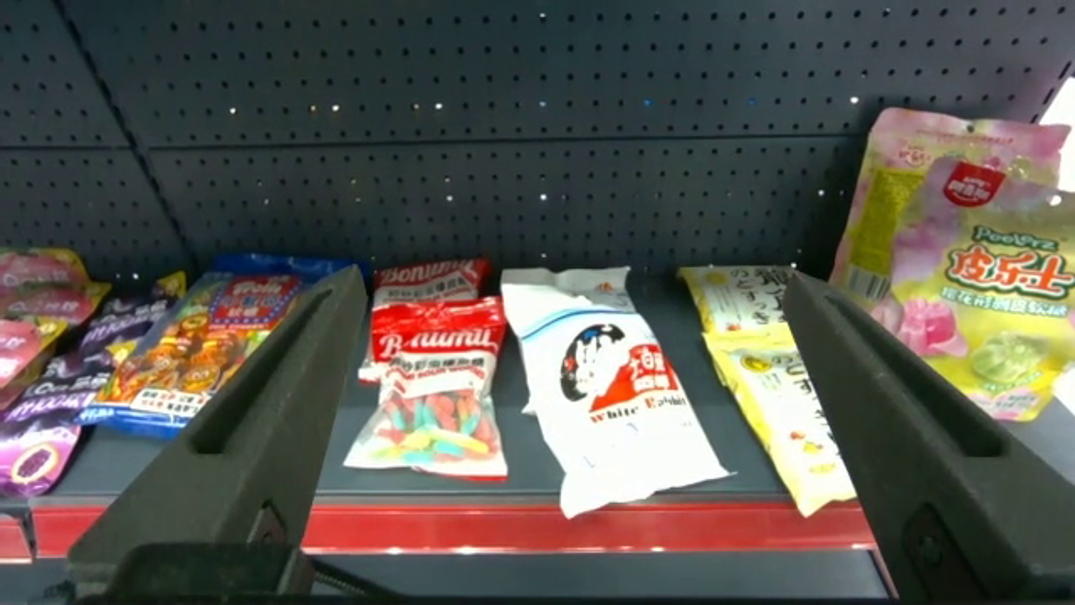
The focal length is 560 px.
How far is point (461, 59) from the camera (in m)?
0.51
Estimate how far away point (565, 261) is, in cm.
64.8
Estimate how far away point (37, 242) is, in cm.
63.4
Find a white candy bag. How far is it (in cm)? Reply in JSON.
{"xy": [622, 431], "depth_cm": 43.9}
